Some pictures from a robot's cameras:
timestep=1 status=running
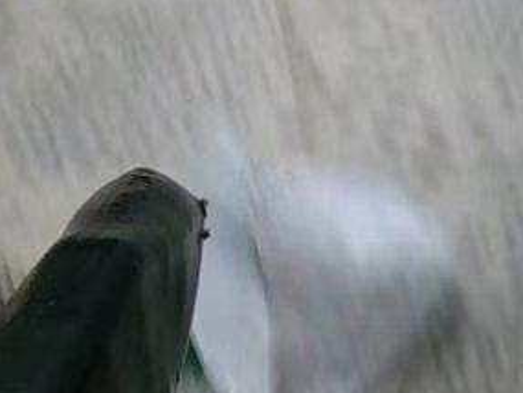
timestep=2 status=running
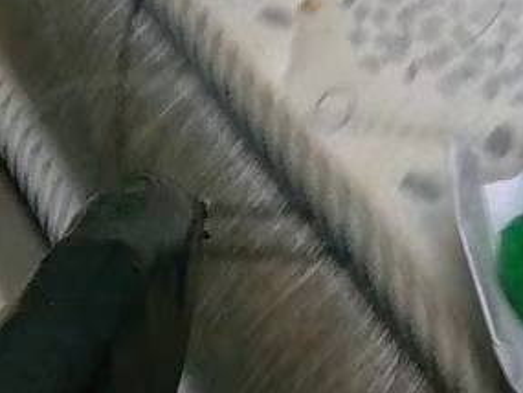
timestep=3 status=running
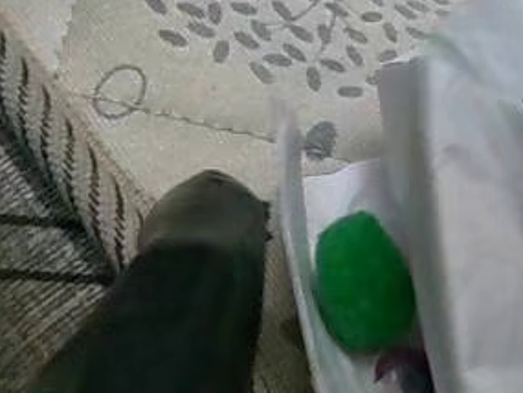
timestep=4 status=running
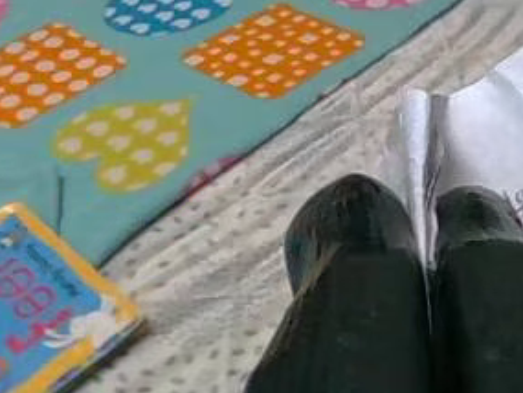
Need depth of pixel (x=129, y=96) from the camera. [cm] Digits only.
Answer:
68.9
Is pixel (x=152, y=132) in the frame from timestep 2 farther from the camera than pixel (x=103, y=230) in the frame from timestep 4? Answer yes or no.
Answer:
No.
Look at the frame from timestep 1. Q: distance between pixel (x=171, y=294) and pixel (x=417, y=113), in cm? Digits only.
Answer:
17.2
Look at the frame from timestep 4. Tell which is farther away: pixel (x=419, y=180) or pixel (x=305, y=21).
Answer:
pixel (x=305, y=21)
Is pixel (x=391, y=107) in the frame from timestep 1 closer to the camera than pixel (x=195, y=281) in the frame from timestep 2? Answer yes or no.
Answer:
No.
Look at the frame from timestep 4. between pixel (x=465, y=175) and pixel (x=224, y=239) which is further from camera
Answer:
pixel (x=224, y=239)
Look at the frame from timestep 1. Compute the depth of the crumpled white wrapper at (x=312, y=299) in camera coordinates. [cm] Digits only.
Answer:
19.9
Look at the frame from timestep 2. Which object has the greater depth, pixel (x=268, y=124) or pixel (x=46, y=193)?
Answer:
pixel (x=46, y=193)
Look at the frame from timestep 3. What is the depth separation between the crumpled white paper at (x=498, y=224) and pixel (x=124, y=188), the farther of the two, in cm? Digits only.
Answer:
2.6
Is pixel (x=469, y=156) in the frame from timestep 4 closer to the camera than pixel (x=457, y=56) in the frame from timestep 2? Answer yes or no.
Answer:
Yes.
